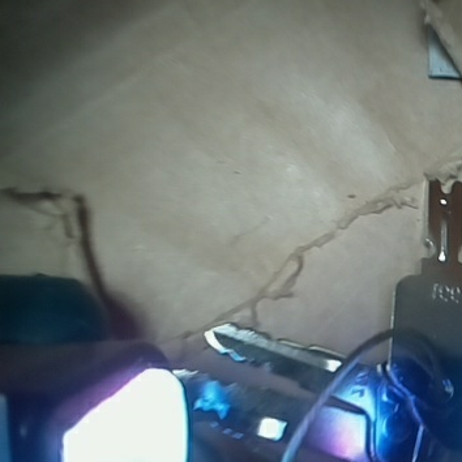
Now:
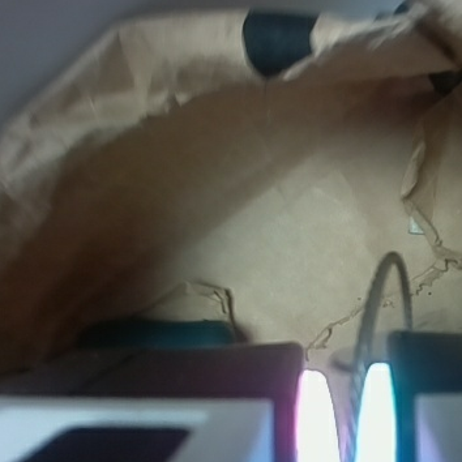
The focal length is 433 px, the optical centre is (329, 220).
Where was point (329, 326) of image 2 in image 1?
[297, 253]
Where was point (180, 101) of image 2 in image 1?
out of view
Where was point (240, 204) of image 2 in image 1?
[108, 28]
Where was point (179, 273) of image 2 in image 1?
out of view
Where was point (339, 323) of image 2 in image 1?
[317, 244]
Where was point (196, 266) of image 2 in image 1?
[11, 152]
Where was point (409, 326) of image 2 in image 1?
[451, 240]
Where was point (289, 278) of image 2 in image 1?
[209, 166]
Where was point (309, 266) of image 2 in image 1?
[251, 142]
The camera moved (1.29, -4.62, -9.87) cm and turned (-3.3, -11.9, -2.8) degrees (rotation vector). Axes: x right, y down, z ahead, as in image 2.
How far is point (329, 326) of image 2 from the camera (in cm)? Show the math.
Match in image 1: (297, 253)
Lens distortion: small
Corrected for the turn = (297, 253) rotated by (3.3, 11.9, 2.8) degrees = (386, 229)
Disparity in y = 229 - 326 = -97 px
Pixels from centre = 229 - 220 = 9 px
Depth = (focal length * move down - pixels from centre * move ahead) / disparity = (433 * (-4.62) - 9 * (-9.87)) / (-97) = (-2000.46 - (-88.83)) / (-97) = -1911.63 / (-97) = 19.7 cm
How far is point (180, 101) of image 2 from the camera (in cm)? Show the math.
Match in image 1: out of view, so can't triangulate
Estimated depth ≈ 13.4 cm
